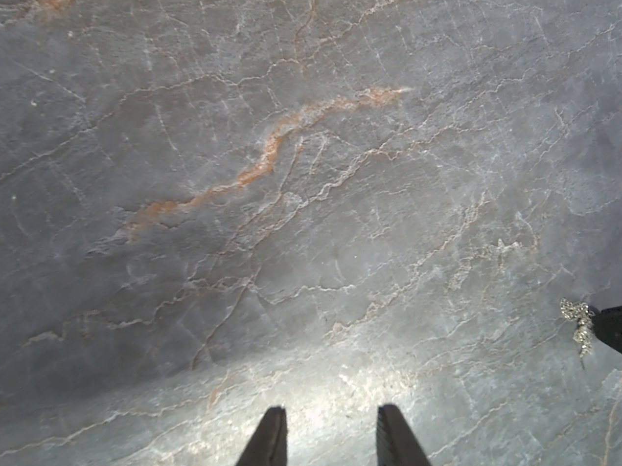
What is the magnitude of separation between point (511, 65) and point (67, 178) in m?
0.28

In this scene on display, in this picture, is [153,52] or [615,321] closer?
[153,52]

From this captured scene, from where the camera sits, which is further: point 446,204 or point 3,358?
point 446,204

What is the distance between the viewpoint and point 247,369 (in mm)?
166

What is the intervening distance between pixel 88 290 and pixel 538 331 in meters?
0.27

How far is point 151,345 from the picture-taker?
155 millimetres

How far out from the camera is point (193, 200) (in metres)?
0.17

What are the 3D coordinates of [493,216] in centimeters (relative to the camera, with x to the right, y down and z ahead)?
(12.3, -1.0, 21.7)

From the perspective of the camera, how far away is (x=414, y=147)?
0.20 meters

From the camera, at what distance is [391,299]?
0.626 feet

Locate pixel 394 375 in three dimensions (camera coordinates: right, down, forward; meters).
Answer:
(0.049, 0.077, 0.188)

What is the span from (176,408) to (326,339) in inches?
3.06

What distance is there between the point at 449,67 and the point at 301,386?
8.19 inches

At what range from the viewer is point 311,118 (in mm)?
186

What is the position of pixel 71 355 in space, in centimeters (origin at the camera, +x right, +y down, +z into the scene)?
(-10.3, 5.0, 14.6)

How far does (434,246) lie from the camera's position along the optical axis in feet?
0.66

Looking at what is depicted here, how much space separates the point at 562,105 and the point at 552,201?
0.238 ft

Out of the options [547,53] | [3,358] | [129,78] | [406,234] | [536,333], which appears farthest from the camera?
[547,53]

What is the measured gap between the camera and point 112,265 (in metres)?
0.15

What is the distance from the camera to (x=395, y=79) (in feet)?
0.67

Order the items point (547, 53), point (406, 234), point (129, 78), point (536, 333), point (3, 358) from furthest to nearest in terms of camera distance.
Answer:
point (547, 53), point (536, 333), point (406, 234), point (129, 78), point (3, 358)

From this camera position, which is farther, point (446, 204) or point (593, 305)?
point (593, 305)

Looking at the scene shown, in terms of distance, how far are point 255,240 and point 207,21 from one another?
110 millimetres
